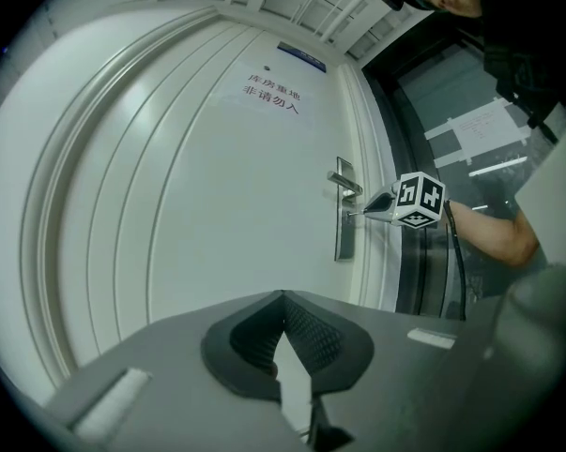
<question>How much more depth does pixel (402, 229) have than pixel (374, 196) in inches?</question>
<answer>around 7.1 inches</answer>
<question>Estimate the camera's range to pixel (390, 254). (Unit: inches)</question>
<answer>around 17.8 inches</answer>
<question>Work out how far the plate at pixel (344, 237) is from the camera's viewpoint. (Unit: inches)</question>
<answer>around 15.6 inches</answer>
